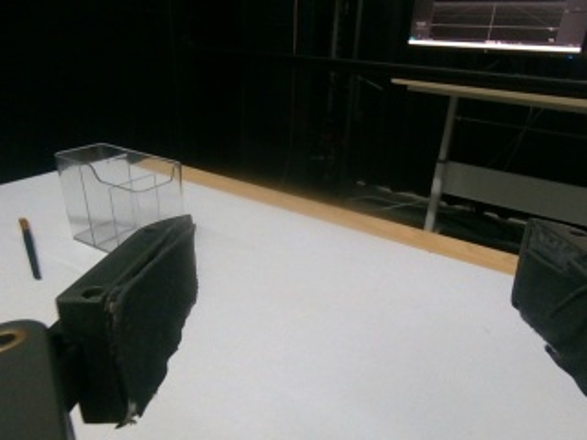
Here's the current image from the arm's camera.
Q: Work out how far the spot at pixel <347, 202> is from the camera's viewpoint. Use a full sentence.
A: Measured from the camera, the spot at pixel <347, 202> is 216.4 centimeters away.
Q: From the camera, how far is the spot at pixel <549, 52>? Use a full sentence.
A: The depth of the spot at pixel <549, 52> is 134.7 centimeters.
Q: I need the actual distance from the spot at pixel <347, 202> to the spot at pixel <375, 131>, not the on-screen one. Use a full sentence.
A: Between the spot at pixel <347, 202> and the spot at pixel <375, 131>, the distance is 40.9 centimeters.
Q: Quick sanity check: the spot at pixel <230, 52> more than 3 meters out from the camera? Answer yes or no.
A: No
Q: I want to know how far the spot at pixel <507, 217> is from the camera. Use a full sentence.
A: The z-distance from the camera to the spot at pixel <507, 217> is 207.1 centimeters.
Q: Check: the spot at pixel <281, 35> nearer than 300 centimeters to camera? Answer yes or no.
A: Yes
